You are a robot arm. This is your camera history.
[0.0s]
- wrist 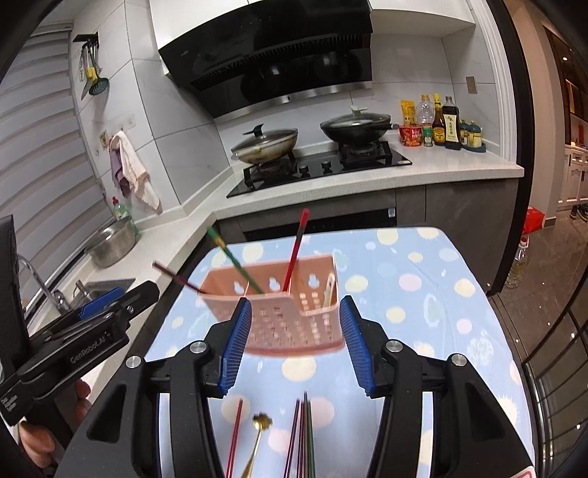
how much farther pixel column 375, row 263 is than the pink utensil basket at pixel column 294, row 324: 17.8cm
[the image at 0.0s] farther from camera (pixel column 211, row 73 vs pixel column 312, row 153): Pixel column 312, row 153
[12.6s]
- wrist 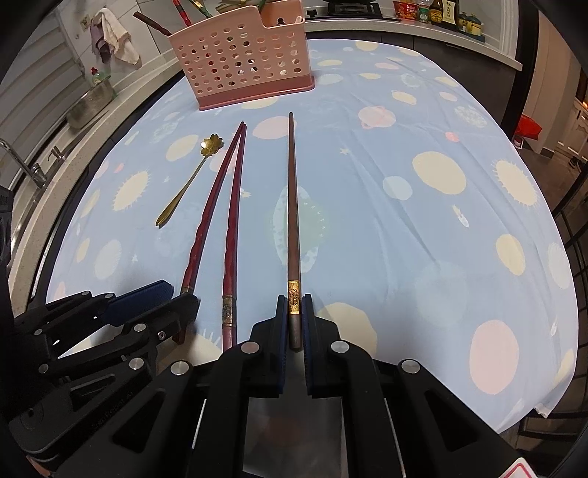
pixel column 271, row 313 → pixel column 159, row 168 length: 22.8cm
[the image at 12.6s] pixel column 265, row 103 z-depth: 25.9cm
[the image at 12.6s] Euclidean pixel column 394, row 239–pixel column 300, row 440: 13.5cm
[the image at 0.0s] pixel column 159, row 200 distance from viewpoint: 83.9cm
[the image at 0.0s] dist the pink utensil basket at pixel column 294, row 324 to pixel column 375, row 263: 25.7cm
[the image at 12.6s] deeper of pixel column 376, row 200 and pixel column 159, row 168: Pixel column 159, row 168
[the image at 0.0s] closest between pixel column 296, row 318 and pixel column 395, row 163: Pixel column 296, row 318
